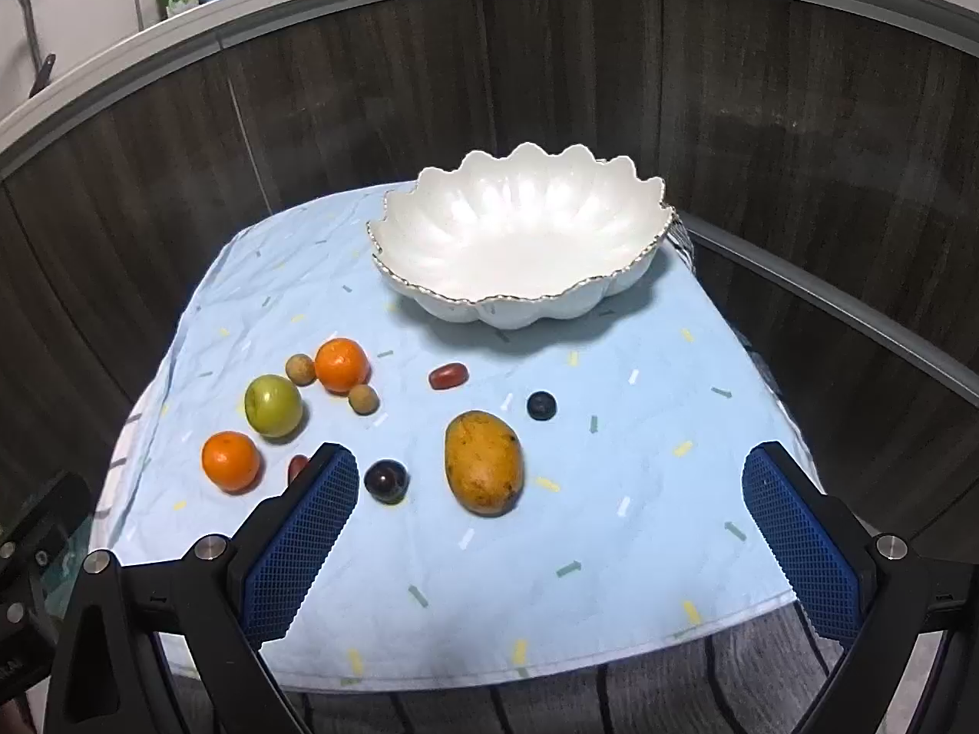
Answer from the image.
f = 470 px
> What displacement of the light blue cloth near (605, 548), in camera-frame left/right, up/down and forward/back, would make it coincide with the white scalloped bowl near (520, 249)?
left: 62 mm, up: 200 mm and forward: 243 mm
> What is the depth of the yellow mango relative to the white scalloped bowl near (520, 249), as seen from the camera: closer or farther?
closer
> Toward which side of the image, left or right, must the green apple move to be horizontally centred?
right
